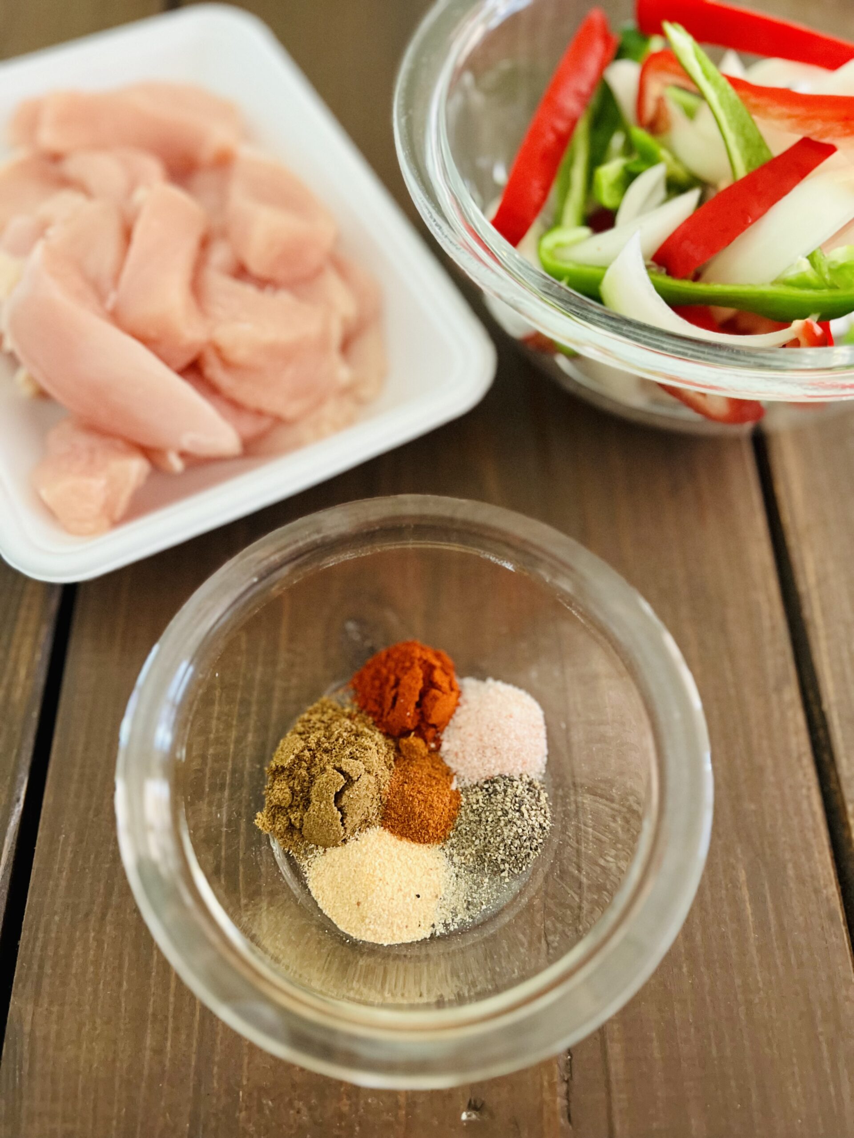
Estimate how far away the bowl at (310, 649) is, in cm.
20.1
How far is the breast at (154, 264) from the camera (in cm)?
25.9
